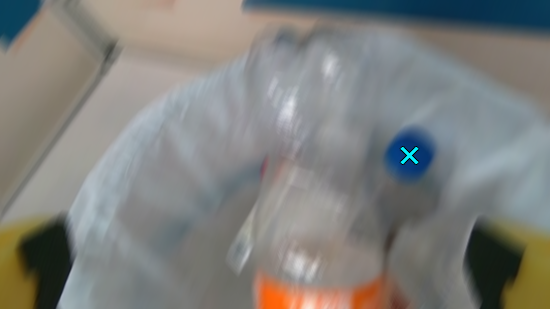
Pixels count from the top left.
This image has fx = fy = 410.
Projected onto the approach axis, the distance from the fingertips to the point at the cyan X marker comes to 17.5 centimeters.
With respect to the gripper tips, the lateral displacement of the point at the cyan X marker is 10.3 centimeters to the right.
